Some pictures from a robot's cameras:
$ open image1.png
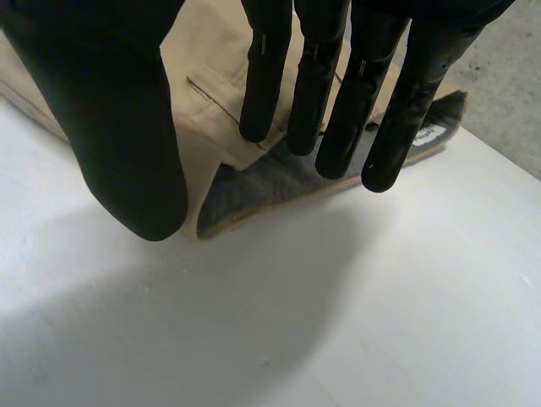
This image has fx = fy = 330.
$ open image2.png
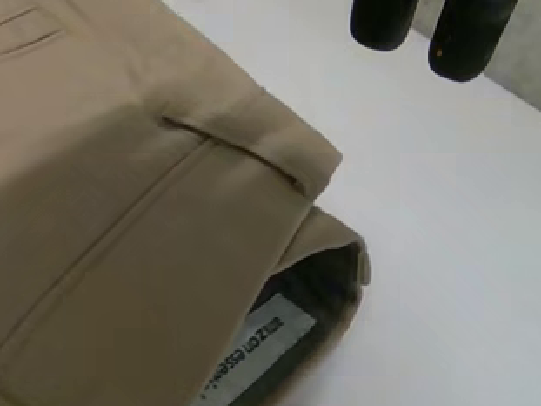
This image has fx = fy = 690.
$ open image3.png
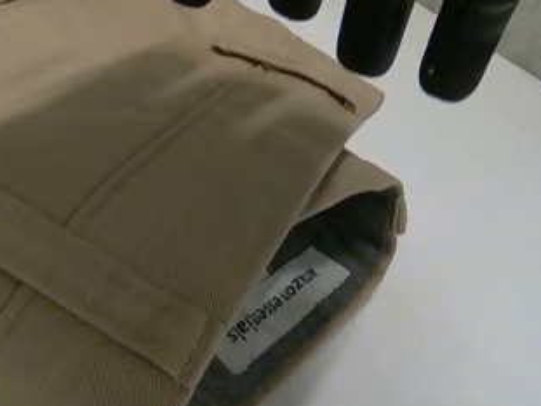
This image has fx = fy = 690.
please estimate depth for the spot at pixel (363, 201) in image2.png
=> About 0.34 m.
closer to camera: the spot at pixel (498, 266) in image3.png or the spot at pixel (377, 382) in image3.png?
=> The spot at pixel (377, 382) in image3.png.
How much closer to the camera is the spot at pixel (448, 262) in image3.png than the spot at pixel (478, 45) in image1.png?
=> 0.20 m.
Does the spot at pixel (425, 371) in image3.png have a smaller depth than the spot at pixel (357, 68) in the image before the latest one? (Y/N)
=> Y.
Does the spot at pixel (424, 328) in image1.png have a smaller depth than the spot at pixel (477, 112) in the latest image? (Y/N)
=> Y.
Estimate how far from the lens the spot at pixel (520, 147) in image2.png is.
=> About 0.52 m.
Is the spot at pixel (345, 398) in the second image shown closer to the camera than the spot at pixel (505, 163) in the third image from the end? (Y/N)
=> Y.
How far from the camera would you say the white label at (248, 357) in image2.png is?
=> About 0.21 m.
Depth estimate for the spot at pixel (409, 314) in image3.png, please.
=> About 0.25 m.
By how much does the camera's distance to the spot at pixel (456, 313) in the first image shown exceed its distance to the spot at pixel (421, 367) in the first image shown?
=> About 0.03 m.
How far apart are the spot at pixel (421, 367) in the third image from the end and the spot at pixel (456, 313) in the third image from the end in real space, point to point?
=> About 0.04 m.
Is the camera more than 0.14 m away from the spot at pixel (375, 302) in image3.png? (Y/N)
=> Y.
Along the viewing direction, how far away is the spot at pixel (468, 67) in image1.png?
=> About 0.51 m.
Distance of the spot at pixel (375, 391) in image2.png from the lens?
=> About 0.23 m.
